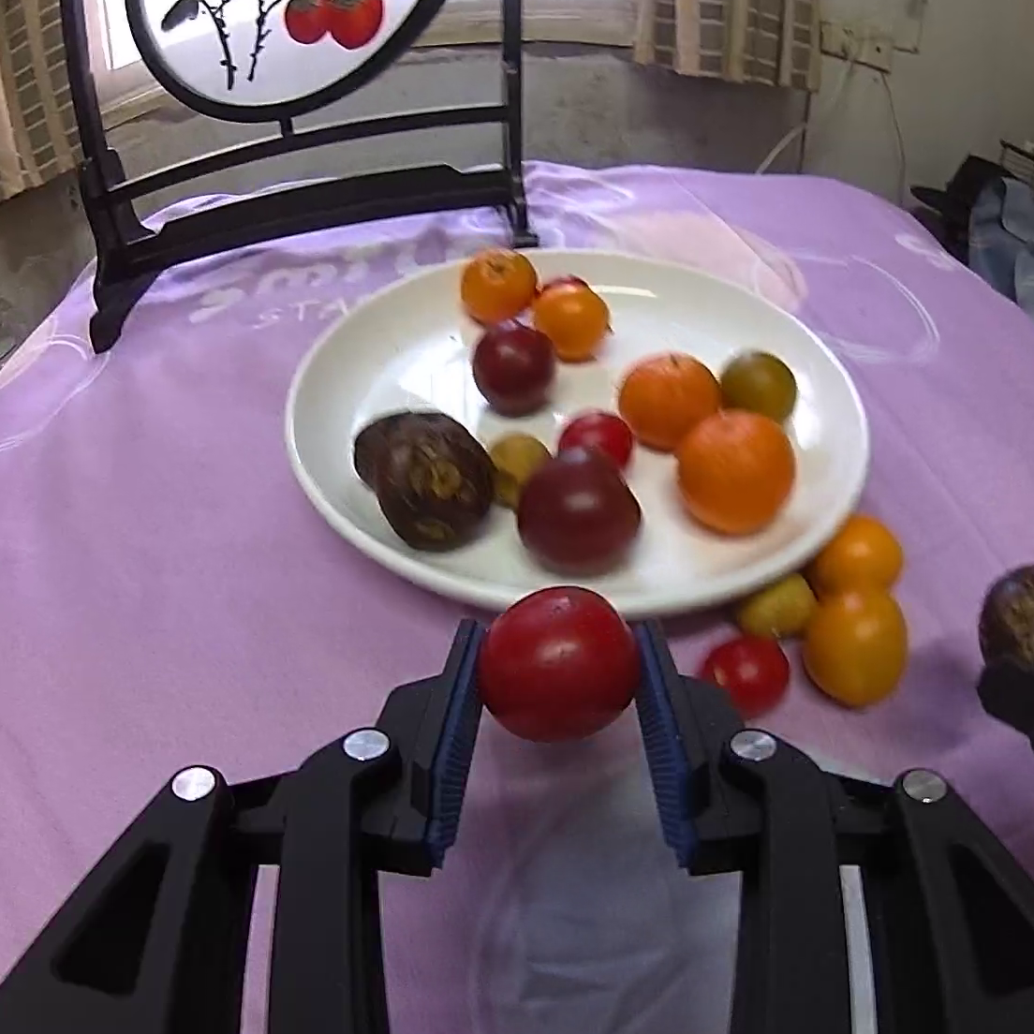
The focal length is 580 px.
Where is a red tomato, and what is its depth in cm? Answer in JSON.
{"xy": [557, 663], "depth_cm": 9.9}
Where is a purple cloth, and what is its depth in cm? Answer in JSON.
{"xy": [115, 596], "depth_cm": 19.0}
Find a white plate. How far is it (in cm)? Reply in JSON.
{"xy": [402, 350], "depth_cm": 29.2}
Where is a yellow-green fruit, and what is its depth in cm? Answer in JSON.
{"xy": [776, 613], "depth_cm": 17.9}
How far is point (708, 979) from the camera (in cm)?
11.5
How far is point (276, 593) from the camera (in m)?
0.199
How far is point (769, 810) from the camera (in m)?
0.061
